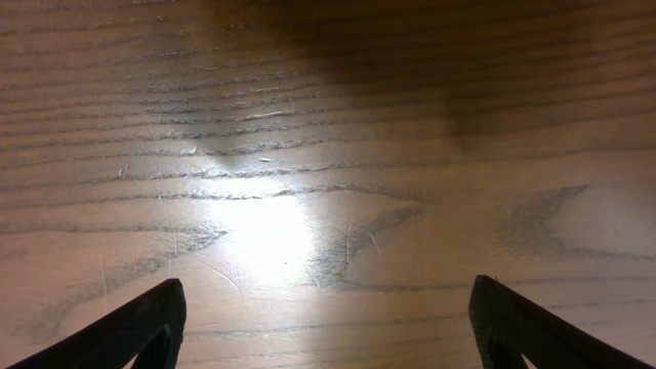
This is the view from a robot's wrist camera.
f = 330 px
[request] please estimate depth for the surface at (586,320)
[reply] about 190 mm
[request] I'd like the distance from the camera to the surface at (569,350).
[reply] about 59 mm
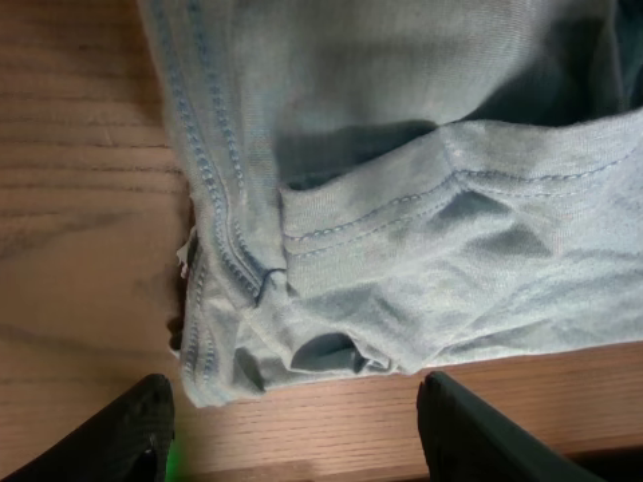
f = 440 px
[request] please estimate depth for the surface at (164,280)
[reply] about 163 mm
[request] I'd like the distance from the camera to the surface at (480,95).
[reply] about 134 mm
